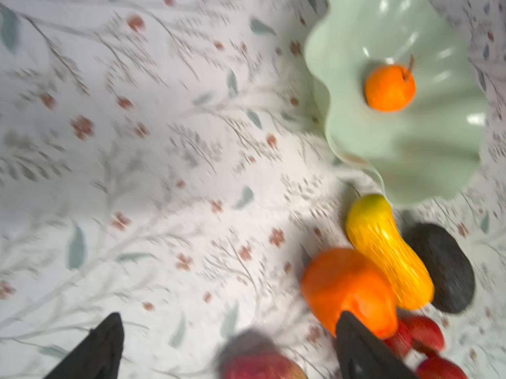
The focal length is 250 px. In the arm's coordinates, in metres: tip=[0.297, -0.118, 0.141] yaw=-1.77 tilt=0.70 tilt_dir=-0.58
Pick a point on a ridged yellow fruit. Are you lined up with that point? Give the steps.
Ridged yellow fruit: at (371, 228)
Where the gripper would land if lowered vertically: (181, 273)
Gap right in the picture ≈ 0.176 m
Gap up in the picture ≈ 0.036 m
Picture right, in the arm's axes = (cos(yaw), sin(yaw)) = (cos(-1.77), sin(-1.77)) = (-0.198, -0.980)
Picture up, in the arm's axes = (-sin(yaw), cos(yaw)) = (0.980, -0.198)
Move = gap right × picture right + gap up × picture up = 0.176 × (-0.198, -0.980) + 0.036 × (0.980, -0.198) = (0.000, -0.180) m
Target = tip + move = (0.297, -0.118) + (0.000, -0.180) = (0.297, -0.298) m
Length of the move = √(0.000² + (-0.180)²) = 0.180 m
Lined up (within 0.02 m)? 0.180 ≥ 0.02, so no
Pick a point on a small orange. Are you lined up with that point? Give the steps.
Small orange: at (344, 282)
Where the gripper would land if lowered vertically: (181, 273)
Gap right in the picture ≈ 0.121 m
Gap up in the picture ≈ -0.004 m
Picture right, in the arm's axes = (cos(yaw), sin(yaw)) = (cos(-1.77), sin(-1.77)) = (-0.198, -0.980)
Picture up, in the arm's axes = (-sin(yaw), cos(yaw)) = (0.980, -0.198)
Move = gap right × picture right + gap up × picture up = 0.121 × (-0.198, -0.980) + (-0.004) × (0.980, -0.198) = (-0.028, -0.118) m
Target = tip + move = (0.297, -0.118) + (-0.028, -0.118) = (0.269, -0.236) m
Length of the move = √((-0.028)² + (-0.118)²) = 0.121 m
Lined up (within 0.02 m)? 0.121 ≥ 0.02, so no
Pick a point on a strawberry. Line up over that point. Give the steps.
Strawberry: at (428, 340)
Where the gripper would land if lowered vertically: (181, 273)
Gap right in the picture ≈ 0.244 m
Gap up in the picture ≈ -0.068 m
Picture right, in the arm's axes = (cos(yaw), sin(yaw)) = (cos(-1.77), sin(-1.77)) = (-0.198, -0.980)
Picture up, in the arm's axes = (-sin(yaw), cos(yaw)) = (0.980, -0.198)
Move = gap right × picture right + gap up × picture up = 0.244 × (-0.198, -0.980) + (-0.068) × (0.980, -0.198) = (-0.115, -0.226) m
Target = tip + move = (0.297, -0.118) + (-0.115, -0.226) = (0.182, -0.344) m
Length of the move = √((-0.115)² + (-0.226)²) = 0.254 m
Lined up before moving (within 0.02 m)? 0.254 ≥ 0.02, so no
